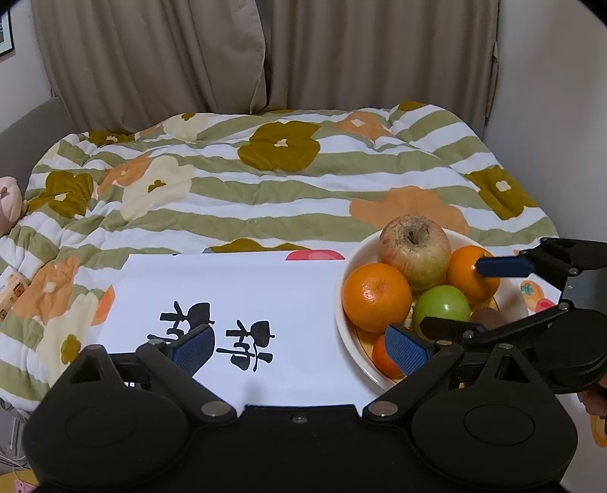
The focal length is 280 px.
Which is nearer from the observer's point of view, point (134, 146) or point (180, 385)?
point (180, 385)

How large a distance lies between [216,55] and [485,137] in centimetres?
124.3

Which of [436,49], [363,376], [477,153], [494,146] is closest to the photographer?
[363,376]

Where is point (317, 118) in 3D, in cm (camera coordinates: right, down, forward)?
(7.0, -56.6, 99.9)

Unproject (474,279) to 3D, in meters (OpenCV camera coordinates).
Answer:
(0.164, 0.015, 0.228)

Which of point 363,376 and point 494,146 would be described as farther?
point 494,146

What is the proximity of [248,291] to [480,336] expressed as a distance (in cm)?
22.0

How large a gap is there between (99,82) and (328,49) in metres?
1.07

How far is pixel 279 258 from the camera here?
0.32 metres

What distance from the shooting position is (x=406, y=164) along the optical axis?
69.5 cm

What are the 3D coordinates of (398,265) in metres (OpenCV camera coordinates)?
(0.086, 0.002, 0.236)

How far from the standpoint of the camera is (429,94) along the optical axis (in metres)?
1.02

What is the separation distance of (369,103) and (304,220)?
82.8 centimetres

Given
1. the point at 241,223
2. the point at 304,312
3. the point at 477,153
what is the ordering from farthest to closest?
the point at 477,153, the point at 241,223, the point at 304,312

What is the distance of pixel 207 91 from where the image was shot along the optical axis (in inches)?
38.43

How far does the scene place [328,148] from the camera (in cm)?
73.5

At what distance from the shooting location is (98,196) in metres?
0.75

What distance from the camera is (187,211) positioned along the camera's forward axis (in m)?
0.67

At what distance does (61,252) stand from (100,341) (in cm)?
61.8

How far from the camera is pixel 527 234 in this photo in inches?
20.60

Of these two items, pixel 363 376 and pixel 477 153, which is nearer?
pixel 363 376

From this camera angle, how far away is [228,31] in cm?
72.9

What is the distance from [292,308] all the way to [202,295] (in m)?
0.10
